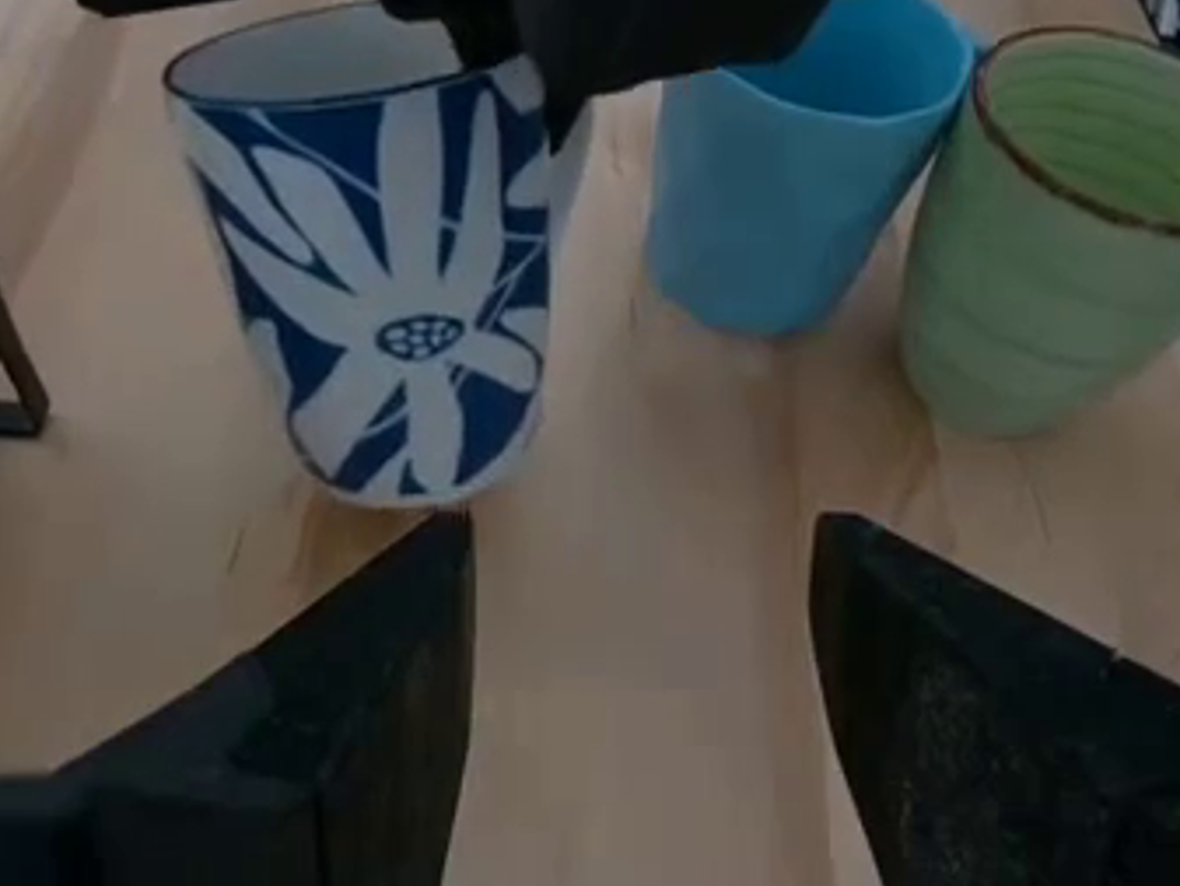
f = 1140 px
Question: From this photo, how wide is the blue mug located at (390, 180)? Answer in a sentence.
Answer: The real width of the blue mug located at (390, 180) is roughly 8.3 cm.

Question: The blue mug located at (390, 180) — real length? Answer in a sentence.
Answer: Physically, the blue mug located at (390, 180) is about 12.0 cm in length.

Question: Need the farther of the green mug located at (1097, 215) and the blue mug located at (390, 180) from the camera. Answer in a sentence.
Answer: Of the two, the green mug located at (1097, 215) and the blue mug located at (390, 180), the farther is the green mug.

